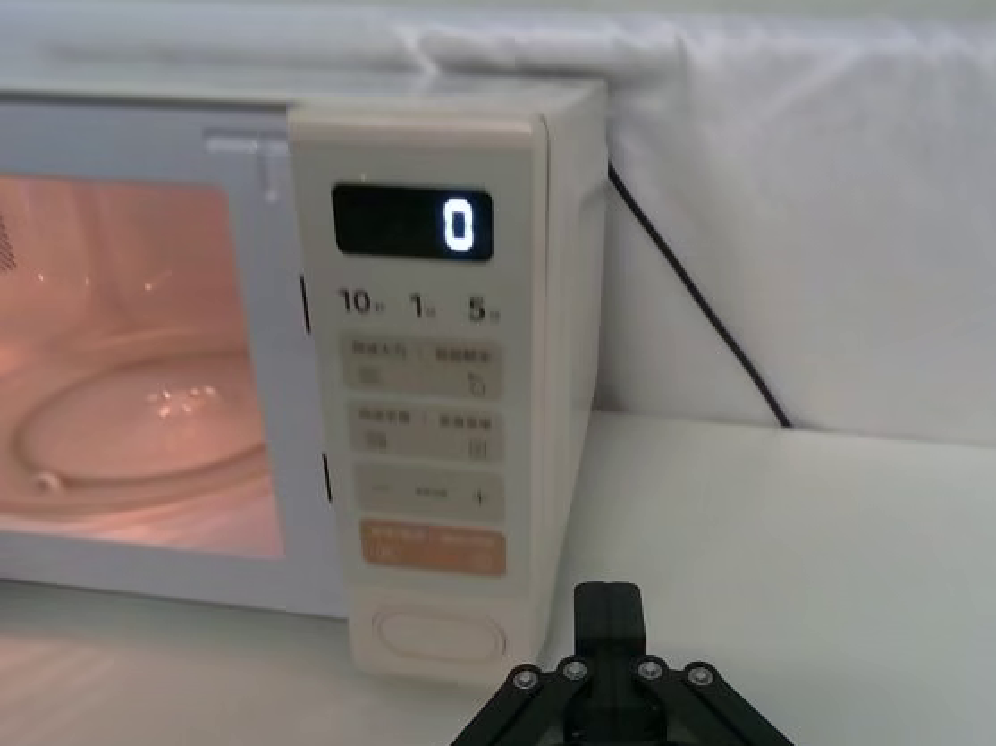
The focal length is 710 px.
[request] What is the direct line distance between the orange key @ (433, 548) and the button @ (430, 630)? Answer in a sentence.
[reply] Going straight from the orange key @ (433, 548) to the button @ (430, 630) covers 4.4 cm.
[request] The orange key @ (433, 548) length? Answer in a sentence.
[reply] Judging from the image, the orange key @ (433, 548) is about 5.8 cm long.
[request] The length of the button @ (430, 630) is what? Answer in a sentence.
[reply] The longest measurement of the button @ (430, 630) is around 5.8 cm.
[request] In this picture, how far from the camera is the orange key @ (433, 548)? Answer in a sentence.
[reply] In this image, the depth of the orange key @ (433, 548) is roughly 27.9 cm.
